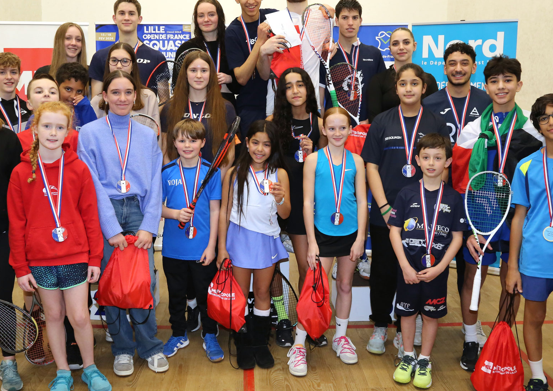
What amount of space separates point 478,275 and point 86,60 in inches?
133

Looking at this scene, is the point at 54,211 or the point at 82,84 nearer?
the point at 54,211

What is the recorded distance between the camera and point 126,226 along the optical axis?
120 inches

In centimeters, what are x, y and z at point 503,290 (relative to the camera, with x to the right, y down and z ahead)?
(132, 55, 305)

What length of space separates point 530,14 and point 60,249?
19.4ft

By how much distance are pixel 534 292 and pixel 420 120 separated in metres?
1.17

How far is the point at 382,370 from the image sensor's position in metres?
3.21

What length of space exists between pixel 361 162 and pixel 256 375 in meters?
1.45

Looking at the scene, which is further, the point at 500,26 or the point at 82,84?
the point at 500,26

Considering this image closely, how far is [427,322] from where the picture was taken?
3.04 meters

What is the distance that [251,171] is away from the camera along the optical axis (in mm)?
3211

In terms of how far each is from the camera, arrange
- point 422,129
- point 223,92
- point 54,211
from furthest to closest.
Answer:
point 223,92 → point 422,129 → point 54,211

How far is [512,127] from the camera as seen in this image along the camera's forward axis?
3047mm

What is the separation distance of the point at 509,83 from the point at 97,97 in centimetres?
267

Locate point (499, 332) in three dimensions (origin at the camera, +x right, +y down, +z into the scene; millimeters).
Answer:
(1200, 733, 2821)

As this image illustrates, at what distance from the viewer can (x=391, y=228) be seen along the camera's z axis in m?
3.03

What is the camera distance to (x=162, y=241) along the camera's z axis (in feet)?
10.6

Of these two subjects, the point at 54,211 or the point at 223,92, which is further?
the point at 223,92

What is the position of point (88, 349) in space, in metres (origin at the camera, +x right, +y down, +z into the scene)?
(-1.06, 0.87, 2.90)

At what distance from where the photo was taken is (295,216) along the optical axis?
3392 millimetres

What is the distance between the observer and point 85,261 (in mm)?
2754

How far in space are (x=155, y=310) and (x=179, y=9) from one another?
532 centimetres

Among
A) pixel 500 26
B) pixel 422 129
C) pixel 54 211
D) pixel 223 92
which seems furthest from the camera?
pixel 500 26
